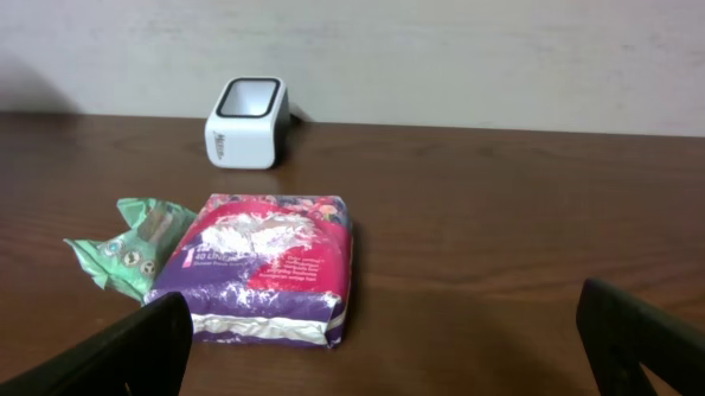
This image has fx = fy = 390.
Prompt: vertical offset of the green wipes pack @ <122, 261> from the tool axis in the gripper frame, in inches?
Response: 4.1 in down.

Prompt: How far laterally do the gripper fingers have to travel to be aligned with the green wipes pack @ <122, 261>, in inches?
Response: 7.6 in left.

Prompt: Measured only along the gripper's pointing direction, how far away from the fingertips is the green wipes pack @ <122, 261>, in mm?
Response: ~165 mm.

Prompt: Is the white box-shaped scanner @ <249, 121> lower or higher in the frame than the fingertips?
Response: Higher.

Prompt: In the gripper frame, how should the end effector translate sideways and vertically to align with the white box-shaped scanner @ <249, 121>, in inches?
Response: 6.2 in left and 2.3 in down.

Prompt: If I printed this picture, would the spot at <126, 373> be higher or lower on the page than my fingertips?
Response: Lower.

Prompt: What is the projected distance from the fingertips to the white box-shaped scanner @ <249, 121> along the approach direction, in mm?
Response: ~383 mm.

